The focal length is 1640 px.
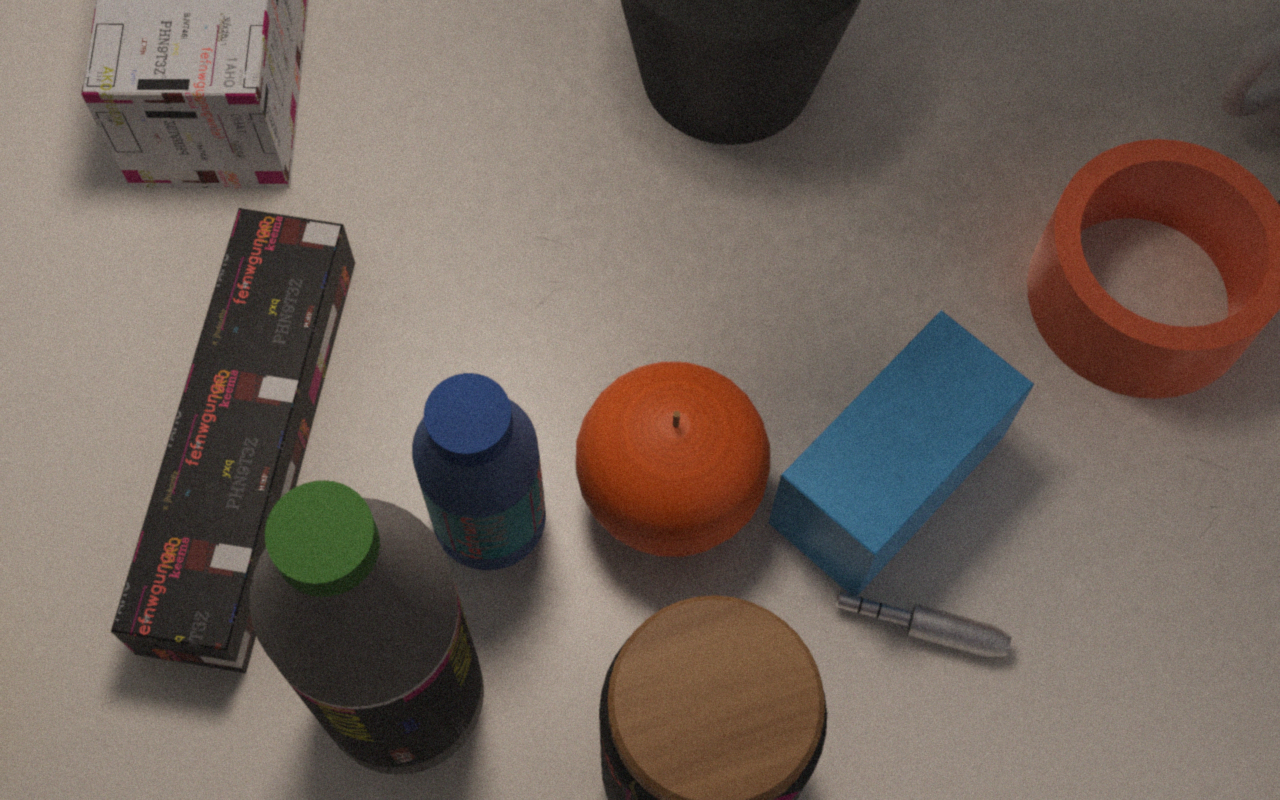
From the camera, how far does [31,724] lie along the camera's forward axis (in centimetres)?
62.4

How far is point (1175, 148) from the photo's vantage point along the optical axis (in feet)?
2.221

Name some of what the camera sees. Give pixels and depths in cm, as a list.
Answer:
- box [236, 440]: 63.3 cm
- plug [935, 625]: 63.2 cm

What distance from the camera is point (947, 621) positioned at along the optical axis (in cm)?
63.2

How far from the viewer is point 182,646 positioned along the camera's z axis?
1.989ft

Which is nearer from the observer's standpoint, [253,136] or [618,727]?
[618,727]

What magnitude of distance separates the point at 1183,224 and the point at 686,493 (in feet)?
0.884

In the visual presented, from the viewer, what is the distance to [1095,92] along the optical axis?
0.744 meters

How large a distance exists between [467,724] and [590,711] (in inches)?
1.96

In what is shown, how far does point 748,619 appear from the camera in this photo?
53.0 cm

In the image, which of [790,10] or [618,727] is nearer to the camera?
[618,727]

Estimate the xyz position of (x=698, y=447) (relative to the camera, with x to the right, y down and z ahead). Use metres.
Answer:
(0.021, 0.017, 0.600)

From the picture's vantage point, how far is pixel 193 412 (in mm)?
637

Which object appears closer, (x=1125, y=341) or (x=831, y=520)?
(x=831, y=520)

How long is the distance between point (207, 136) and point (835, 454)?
0.291 meters

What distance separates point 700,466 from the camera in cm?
59.9

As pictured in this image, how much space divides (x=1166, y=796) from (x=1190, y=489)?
126 millimetres

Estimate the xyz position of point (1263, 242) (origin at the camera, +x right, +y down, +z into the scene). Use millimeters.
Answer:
(253, -64, 665)
